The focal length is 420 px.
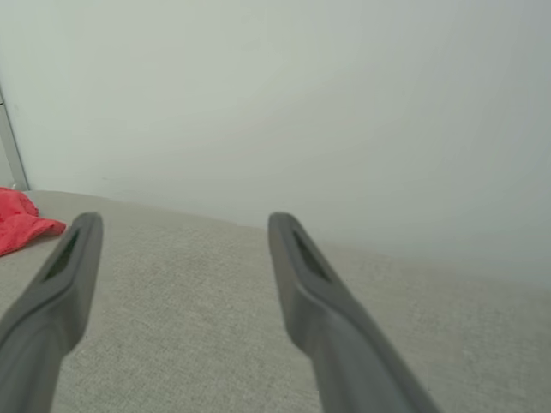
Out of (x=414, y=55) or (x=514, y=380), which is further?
(x=414, y=55)

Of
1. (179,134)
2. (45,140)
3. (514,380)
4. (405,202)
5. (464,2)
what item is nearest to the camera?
(514,380)

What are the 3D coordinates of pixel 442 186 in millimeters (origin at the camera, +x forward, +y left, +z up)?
(564, -198, 25)

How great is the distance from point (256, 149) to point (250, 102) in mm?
71

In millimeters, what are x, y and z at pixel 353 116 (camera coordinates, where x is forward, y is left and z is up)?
(570, -96, 115)

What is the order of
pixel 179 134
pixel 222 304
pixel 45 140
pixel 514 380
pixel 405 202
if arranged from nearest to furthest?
pixel 514 380
pixel 222 304
pixel 405 202
pixel 179 134
pixel 45 140

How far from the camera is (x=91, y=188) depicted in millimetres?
834

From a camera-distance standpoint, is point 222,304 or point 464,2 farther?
point 464,2

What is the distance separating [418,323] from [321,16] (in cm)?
38.4

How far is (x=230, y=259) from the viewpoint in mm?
401

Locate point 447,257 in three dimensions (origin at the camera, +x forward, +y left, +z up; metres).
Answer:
(0.594, -0.215, -0.065)

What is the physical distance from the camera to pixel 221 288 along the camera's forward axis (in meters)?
0.354

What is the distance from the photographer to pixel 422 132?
0.548m

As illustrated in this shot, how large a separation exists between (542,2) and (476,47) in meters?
0.065

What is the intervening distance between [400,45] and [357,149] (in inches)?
5.24

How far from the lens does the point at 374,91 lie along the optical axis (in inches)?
21.60

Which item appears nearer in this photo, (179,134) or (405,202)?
(405,202)

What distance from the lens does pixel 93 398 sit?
0.243 meters

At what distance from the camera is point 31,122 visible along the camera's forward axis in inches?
33.01

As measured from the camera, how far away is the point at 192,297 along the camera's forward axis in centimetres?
34.0

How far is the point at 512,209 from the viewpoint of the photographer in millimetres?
544

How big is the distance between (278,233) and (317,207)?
0.542m

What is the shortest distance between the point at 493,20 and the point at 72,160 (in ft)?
2.443
